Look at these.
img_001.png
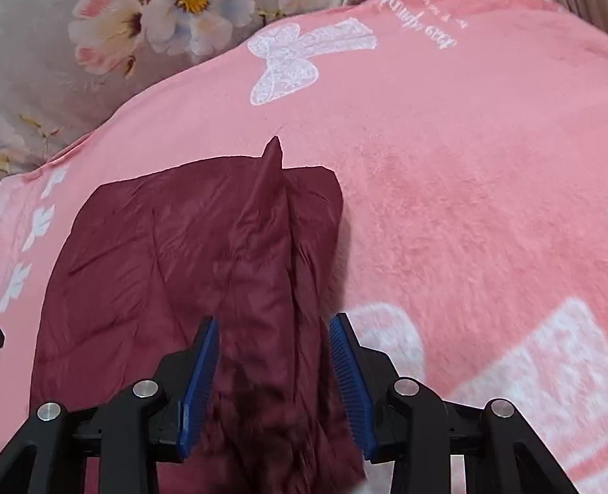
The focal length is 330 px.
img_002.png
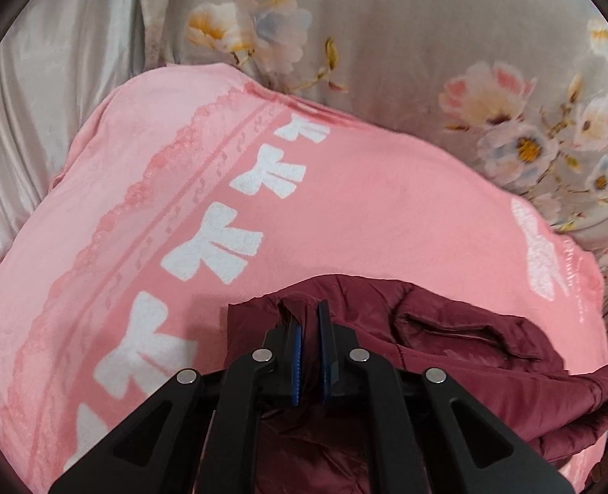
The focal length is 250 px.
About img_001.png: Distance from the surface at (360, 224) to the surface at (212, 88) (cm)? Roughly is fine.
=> 41 cm.
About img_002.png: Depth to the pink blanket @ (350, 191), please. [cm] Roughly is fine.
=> 37 cm.
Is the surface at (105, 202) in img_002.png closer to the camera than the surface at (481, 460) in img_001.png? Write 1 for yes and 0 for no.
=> 0
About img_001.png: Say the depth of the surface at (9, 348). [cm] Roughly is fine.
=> 35 cm.
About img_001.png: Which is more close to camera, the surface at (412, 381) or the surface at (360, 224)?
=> The surface at (412, 381).
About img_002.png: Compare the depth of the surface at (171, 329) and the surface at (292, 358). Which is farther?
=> The surface at (171, 329).
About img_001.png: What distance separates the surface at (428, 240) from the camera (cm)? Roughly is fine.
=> 22 cm.
